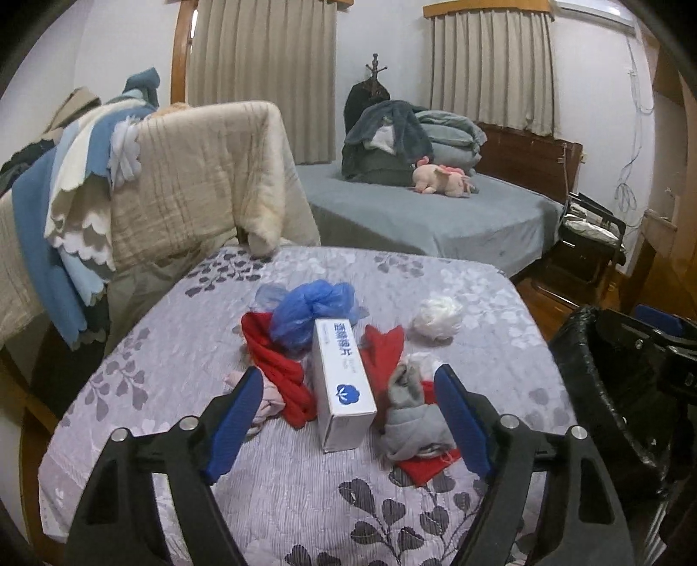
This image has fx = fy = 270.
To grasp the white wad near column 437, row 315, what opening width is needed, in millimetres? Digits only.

50

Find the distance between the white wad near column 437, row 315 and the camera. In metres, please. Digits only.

0.279

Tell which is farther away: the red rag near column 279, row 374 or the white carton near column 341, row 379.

red rag

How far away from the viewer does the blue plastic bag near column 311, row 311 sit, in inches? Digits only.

9.9

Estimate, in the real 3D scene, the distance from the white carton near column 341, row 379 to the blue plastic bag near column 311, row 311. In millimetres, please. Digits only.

84

